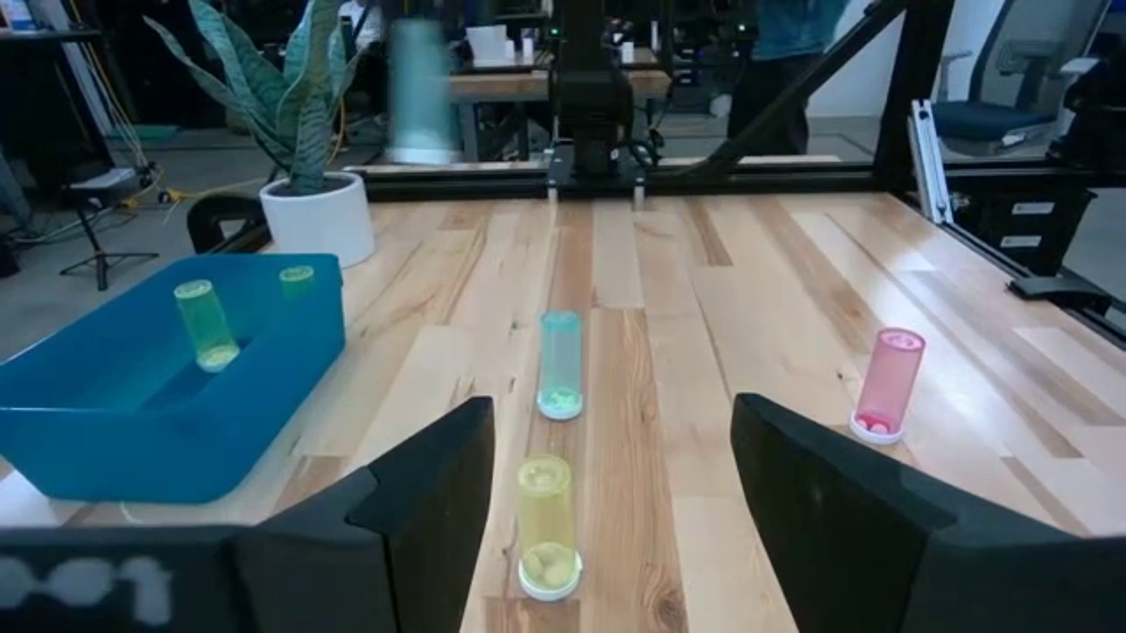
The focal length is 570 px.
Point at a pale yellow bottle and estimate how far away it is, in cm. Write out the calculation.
Pixel: (546, 507)
Edges: (519, 529), (574, 527)
Size in pixels = sqrt((574 - 519)^2 + (529 - 527)^2) = 55 px
Actual size ≈ 2.2 cm
Depth = focal length * actual size / size in pixels = 570 * 2.2 / 55 = 22.8 cm
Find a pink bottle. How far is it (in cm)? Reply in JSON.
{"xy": [898, 357], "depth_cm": 29.9}
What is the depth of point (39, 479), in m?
0.29
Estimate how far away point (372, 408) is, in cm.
36.5
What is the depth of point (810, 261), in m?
0.55
